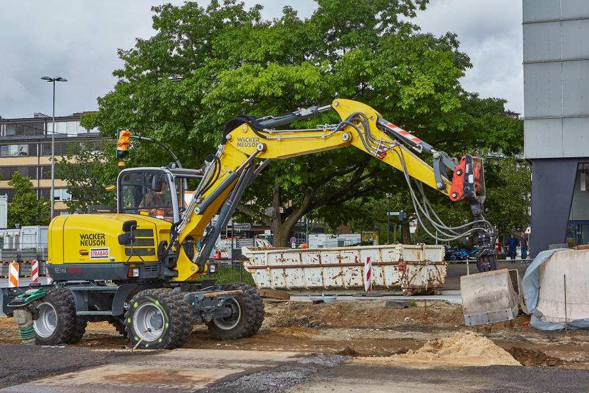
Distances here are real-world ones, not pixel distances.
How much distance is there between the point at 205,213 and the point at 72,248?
2.37 m

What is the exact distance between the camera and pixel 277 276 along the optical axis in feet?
73.3

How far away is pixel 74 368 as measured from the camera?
33.4 ft

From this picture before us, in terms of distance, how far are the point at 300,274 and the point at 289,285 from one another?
1.52 feet

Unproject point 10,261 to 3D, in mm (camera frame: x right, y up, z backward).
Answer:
(-14419, -3277, -39679)

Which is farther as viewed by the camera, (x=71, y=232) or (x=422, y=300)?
(x=422, y=300)

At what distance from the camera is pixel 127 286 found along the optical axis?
13151mm

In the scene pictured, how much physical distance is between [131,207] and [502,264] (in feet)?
86.9

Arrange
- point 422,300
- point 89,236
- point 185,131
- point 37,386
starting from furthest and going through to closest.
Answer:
point 185,131 > point 422,300 > point 89,236 > point 37,386

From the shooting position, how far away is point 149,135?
96.1 feet

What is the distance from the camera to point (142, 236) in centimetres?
1307

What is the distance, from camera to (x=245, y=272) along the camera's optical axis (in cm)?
2856

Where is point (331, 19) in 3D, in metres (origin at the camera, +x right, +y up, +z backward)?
(1.31, 6.26, -27.64)

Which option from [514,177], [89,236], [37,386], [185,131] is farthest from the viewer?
[514,177]

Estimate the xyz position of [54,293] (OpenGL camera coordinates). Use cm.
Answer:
(-415, -167, -1350)

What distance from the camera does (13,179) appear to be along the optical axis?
70.8m

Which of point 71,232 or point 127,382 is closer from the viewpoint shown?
point 127,382

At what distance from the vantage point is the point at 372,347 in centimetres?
1281

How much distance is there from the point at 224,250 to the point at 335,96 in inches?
392

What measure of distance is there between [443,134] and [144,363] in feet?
62.9

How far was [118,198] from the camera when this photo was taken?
546 inches

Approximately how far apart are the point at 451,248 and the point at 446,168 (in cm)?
4005
